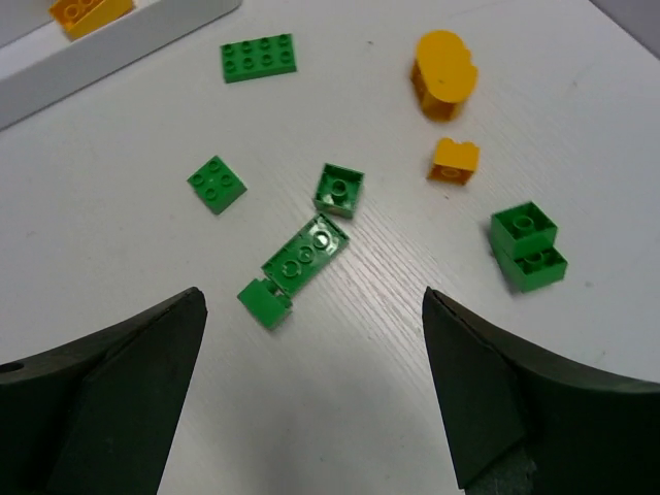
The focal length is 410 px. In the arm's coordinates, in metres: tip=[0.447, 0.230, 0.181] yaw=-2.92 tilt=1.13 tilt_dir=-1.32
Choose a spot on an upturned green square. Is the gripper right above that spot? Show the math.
Upturned green square: at (339, 190)
Spot straight below the gripper: (335, 326)
Offset right in the image ≈ 0.004 m
Offset up in the image ≈ 0.103 m
Image right, in the arm's axes = (cos(yaw), sin(yaw)) = (cos(-2.92), sin(-2.92)) = (-0.976, -0.220)
Image up, in the arm's axes = (-sin(yaw), cos(yaw)) = (0.220, -0.976)
Move = offset right · image right + offset up · image up = 0.004 · (-0.976, -0.220) + 0.103 · (0.220, -0.976) = (0.019, -0.101) m
Goal = tip + move = (0.447, 0.230) + (0.019, -0.101) = (0.466, 0.129) m
Distance to move = √(0.019² + (-0.101)²) = 0.103 m
Lined up (within 0.02 m)? 0.103 ≥ 0.02, so no
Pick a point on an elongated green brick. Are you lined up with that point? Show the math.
Elongated green brick: at (303, 252)
Spot straight below the gripper: (335, 326)
Offset right in the image ≈ -0.024 m
Offset up in the image ≈ 0.056 m
Image right, in the arm's axes = (cos(yaw), sin(yaw)) = (cos(-2.92), sin(-2.92)) = (-0.976, -0.220)
Image up, in the arm's axes = (-sin(yaw), cos(yaw)) = (0.220, -0.976)
Move = offset right · image right + offset up · image up = -0.024 · (-0.976, -0.220) + 0.056 · (0.220, -0.976) = (0.036, -0.049) m
Goal = tip + move = (0.447, 0.230) + (0.036, -0.049) = (0.483, 0.181) m
Distance to move = √(0.036² + (-0.049)²) = 0.061 m
Lined up (within 0.02 m)? 0.061 ≥ 0.02, so no
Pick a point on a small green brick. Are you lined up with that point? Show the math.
Small green brick: at (266, 304)
Spot straight below the gripper: (335, 326)
Offset right in the image ≈ -0.046 m
Offset up in the image ≈ 0.013 m
Image right, in the arm's axes = (cos(yaw), sin(yaw)) = (cos(-2.92), sin(-2.92)) = (-0.976, -0.220)
Image up, in the arm's axes = (-sin(yaw), cos(yaw)) = (0.220, -0.976)
Move = offset right · image right + offset up · image up = -0.046 · (-0.976, -0.220) + 0.013 · (0.220, -0.976) = (0.048, -0.003) m
Goal = tip + move = (0.447, 0.230) + (0.048, -0.003) = (0.495, 0.227) m
Distance to move = √(0.048² + (-0.003)²) = 0.048 m
Lined up (within 0.02 m)? 0.048 ≥ 0.02, so no
